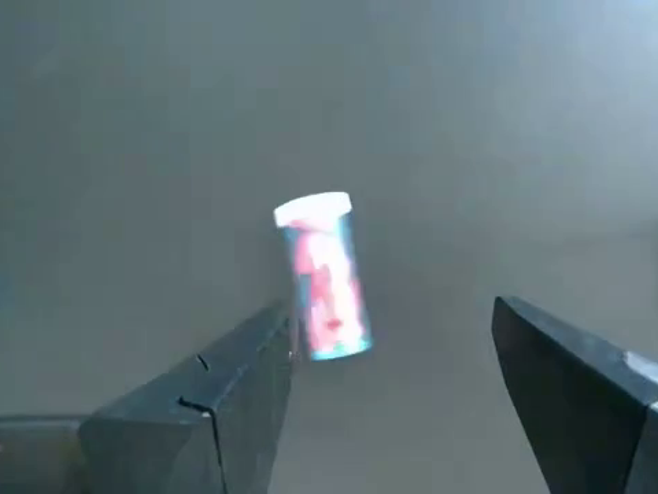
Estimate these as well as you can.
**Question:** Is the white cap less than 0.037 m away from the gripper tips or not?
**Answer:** no

